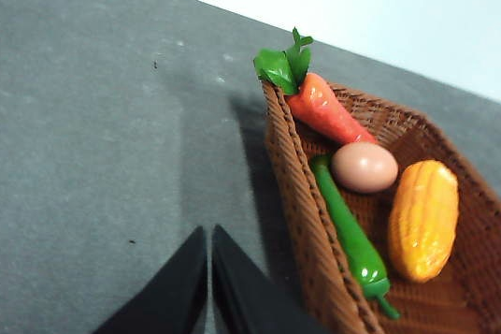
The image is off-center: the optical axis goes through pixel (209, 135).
Give the tan egg's location relative to the fingertip point as (x, y, z) in centimetres; axes follow the camera with x right, y down, z forward. [12.9, -0.3, 23.5]
State the position of the green pepper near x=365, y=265 relative to the fingertips of the gripper as x, y, z values in centimetres, with the camera axes being x right, y down, z forward. [9.5, 5.0, 13.9]
Work out the vector from the gripper's fingertips to the corn, giving x, y, z in centimetres along the camera axes x right, y down, z forward. [15.1, 2.8, 18.1]
Report the 3D vector pointing from the gripper's fingertips to the red-orange carrot. Axes: x right, y down, z forward. Units: centimetres. [9.4, -5.6, 25.6]
